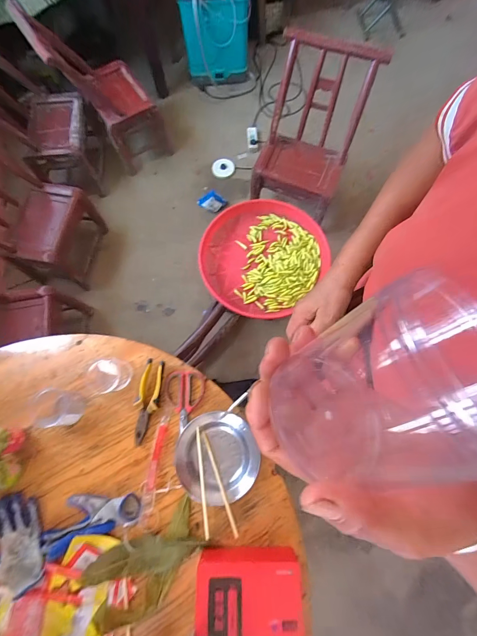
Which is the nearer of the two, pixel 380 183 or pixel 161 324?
pixel 161 324

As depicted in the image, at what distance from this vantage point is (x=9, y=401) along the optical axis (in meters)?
0.738

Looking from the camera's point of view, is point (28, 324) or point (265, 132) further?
point (265, 132)

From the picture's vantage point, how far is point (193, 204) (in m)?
1.538

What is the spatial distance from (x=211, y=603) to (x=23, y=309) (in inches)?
44.22

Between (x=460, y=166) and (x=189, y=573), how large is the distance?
841 mm

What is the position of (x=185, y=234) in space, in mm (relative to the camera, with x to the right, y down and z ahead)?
(-273, -429, 1536)

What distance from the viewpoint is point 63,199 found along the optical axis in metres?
1.274

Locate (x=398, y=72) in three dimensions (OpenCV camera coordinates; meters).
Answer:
(0.743, -1.142, 1.384)

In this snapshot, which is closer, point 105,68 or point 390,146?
point 105,68

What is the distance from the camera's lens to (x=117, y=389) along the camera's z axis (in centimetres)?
74.4

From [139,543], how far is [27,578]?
0.752 feet

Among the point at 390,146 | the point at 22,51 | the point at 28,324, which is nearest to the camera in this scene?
the point at 28,324

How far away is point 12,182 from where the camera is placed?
1.172 meters

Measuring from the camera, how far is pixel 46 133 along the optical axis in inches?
51.15

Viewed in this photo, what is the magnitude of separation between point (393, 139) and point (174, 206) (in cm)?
124.7

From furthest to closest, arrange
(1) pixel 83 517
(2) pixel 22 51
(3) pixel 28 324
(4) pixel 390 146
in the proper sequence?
(4) pixel 390 146 → (2) pixel 22 51 → (3) pixel 28 324 → (1) pixel 83 517

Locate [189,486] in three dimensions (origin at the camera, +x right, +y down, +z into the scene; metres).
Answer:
(-0.109, 0.376, 0.662)

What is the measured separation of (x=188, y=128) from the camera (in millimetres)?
1662

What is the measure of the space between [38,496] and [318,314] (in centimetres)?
75.1

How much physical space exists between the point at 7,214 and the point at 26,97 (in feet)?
2.026

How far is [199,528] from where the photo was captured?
2.167ft

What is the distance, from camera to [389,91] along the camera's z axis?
1.418m
